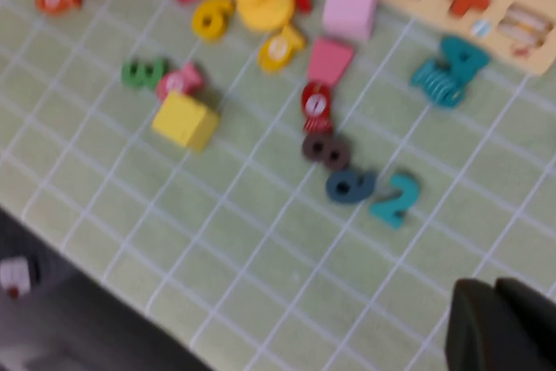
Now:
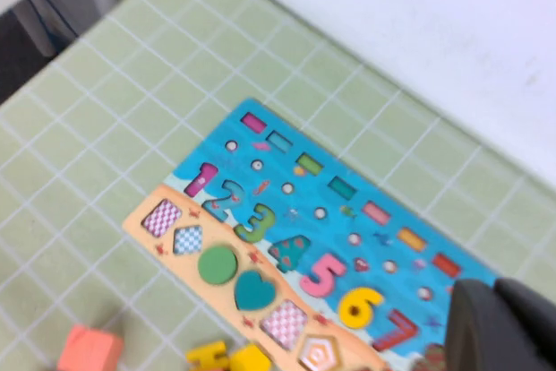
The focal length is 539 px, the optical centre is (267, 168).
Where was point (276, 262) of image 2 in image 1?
out of view
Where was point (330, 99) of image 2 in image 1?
out of view
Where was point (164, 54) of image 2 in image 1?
out of view
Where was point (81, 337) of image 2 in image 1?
out of view
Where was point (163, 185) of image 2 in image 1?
out of view
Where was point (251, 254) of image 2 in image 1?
out of view
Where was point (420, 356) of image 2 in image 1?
out of view
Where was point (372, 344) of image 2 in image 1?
out of view
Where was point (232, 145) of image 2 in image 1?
out of view
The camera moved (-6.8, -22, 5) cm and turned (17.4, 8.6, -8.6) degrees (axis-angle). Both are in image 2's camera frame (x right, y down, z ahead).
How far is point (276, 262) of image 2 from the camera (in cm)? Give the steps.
In image 1: out of view, so can't triangulate
Depth by eye ≈ 49.8 cm
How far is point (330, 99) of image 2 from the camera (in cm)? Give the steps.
In image 1: out of view, so can't triangulate
Depth by eye ≈ 57.4 cm
